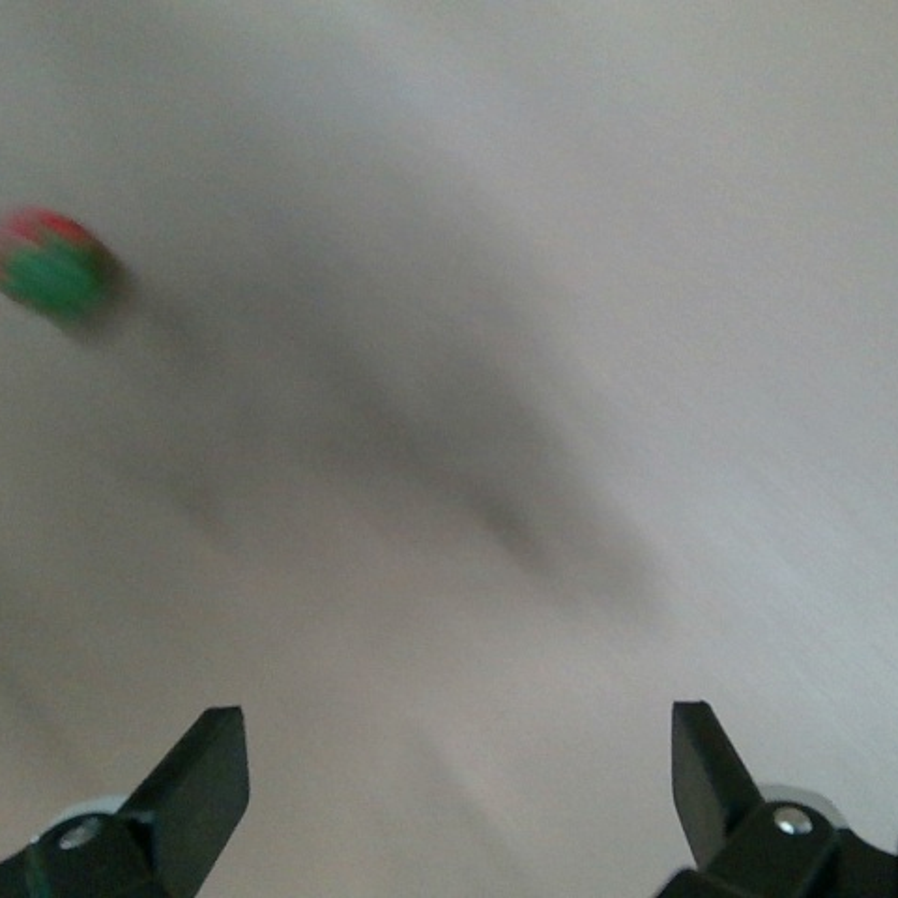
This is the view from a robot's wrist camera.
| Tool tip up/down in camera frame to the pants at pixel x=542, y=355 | not in frame |
| pixel of the strawberry | x=45, y=262 |
